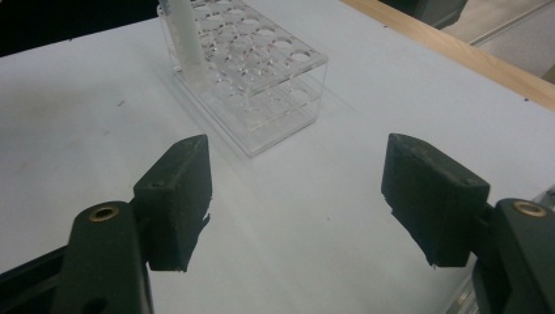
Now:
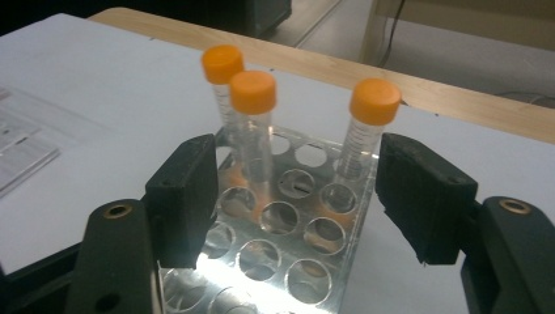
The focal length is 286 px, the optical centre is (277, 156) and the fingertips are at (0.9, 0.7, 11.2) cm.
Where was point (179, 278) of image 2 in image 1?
out of view
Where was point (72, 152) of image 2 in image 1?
[324, 122]
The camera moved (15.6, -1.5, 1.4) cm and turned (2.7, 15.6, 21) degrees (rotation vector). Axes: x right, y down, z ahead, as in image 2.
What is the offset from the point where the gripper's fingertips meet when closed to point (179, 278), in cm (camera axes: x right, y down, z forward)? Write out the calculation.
In image 1: out of view, so can't triangulate
Depth ≈ 10.5 cm
Right of the camera = (x − centre x) × depth / focal length = (179 − 277) × 10.5 / 286 = -3.6 cm
Down from the camera = (y − centre y) × depth / focal length = (278 − 156) × 10.5 / 286 = 4.5 cm
From the fingertips = (right, down, depth) − fingertips = (-3.6, 4.5, 10.5) − (0.9, 0.7, 11.2) = (-4.5, 3.8, -0.7) cm
Between the fingers? no
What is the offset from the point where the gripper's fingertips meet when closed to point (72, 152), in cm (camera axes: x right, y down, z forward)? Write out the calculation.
In image 1: (324, 122)
Lens distortion: small
Corrected for the turn = (324, 122) rotated by (-2.7, -15.6, -21) degrees = (234, 135)
Parallax in x = 234 − 72 = 162 px
Pixels from centre = 234 − 277 = -43 px
Depth = (focal length × move right − pixels from centre × move ahead) / parallax = (286 × 15.6 − (-43) × 1.4) / 162 = (4461.6 − (-60.2)) / 162 = 4521.8 / 162 = 27.9 cm
Right of the camera ≈ -20.2 cm
Down from the camera ≈ -0.4 cm
From the fingertips = (right, down, depth) − fingertips = (-20.2, -0.4, 27.9) − (0.9, 0.7, 11.2) = (-21.1, -1.1, 16.7) cm
Between the fingers? no
